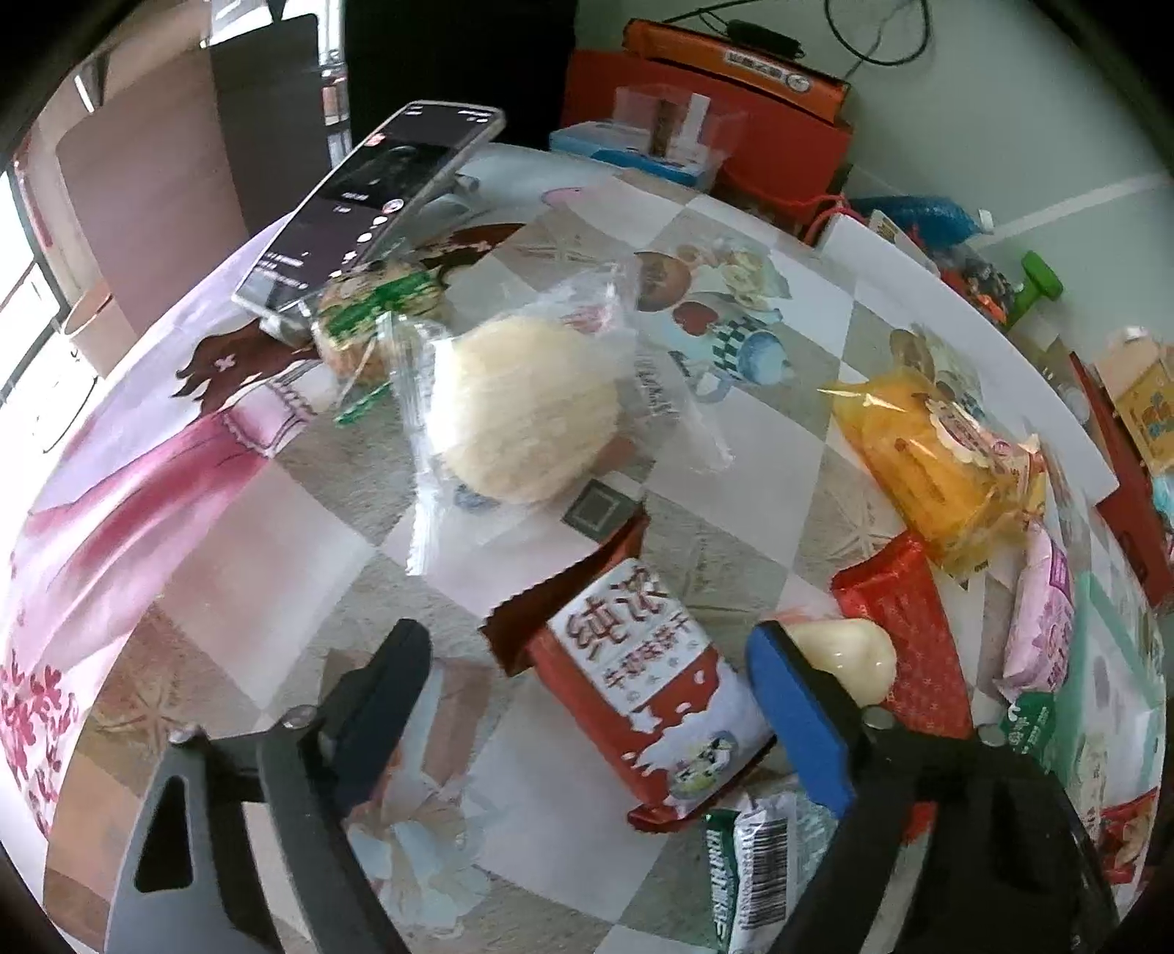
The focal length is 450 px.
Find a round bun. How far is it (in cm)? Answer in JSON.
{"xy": [523, 412], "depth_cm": 11.1}
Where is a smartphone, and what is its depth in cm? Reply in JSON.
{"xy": [344, 223], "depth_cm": 16.4}
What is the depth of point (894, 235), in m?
0.310
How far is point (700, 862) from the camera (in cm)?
10.1
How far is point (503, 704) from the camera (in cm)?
11.8
